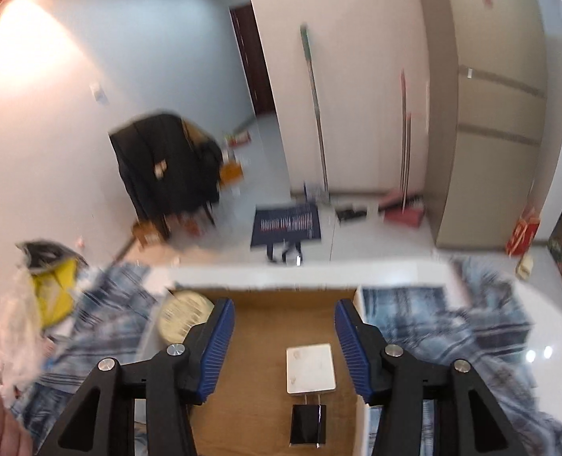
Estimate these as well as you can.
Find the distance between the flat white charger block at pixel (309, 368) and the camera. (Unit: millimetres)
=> 204 millimetres
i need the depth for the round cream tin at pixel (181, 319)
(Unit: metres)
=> 0.238 metres
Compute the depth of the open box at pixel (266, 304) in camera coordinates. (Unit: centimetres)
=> 27.6 centimetres
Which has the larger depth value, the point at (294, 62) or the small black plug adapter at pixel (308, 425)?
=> the point at (294, 62)
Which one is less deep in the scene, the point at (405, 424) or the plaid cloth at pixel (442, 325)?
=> the point at (405, 424)
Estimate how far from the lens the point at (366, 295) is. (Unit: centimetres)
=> 27.9 centimetres
